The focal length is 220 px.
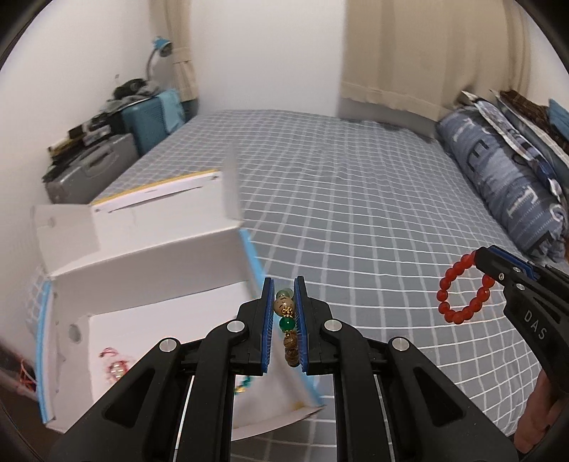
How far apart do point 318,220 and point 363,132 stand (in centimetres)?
70.7

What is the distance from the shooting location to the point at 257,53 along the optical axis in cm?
86.4

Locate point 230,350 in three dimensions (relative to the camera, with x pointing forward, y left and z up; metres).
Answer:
(0.065, 0.018, -0.040)

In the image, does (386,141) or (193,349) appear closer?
(193,349)

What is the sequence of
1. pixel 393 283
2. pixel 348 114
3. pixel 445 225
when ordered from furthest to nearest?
pixel 348 114
pixel 445 225
pixel 393 283

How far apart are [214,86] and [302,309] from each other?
1.350 metres

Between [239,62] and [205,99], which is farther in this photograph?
[205,99]

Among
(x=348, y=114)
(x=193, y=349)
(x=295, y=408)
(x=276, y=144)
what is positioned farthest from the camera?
(x=348, y=114)

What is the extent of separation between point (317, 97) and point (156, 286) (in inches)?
44.57

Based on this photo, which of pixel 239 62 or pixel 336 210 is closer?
pixel 336 210

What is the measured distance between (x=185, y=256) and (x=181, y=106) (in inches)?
45.25

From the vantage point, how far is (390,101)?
801 millimetres

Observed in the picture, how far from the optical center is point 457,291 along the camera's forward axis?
0.325 m

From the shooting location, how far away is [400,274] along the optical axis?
366mm

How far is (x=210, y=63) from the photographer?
0.915 metres

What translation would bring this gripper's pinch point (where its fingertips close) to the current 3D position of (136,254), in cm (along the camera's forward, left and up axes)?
(10.5, 18.8, 0.8)

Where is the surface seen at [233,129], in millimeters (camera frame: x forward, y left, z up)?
(936, 235, 492)

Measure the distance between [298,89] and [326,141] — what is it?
0.400 meters

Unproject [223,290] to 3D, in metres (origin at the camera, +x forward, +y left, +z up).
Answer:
(0.337, 0.096, -0.092)

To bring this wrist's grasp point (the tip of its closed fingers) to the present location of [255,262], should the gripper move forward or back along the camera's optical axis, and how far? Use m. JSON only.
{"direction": "forward", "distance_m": 0.109}

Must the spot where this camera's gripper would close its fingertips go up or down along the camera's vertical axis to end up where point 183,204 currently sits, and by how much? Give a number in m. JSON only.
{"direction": "up", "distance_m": 0.099}

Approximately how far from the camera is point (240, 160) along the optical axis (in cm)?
73.4

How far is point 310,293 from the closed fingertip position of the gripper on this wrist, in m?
0.222

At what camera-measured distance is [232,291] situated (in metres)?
0.336

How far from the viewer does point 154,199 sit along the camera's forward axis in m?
0.429

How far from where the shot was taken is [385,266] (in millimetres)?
384

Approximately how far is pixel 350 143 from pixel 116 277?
937mm
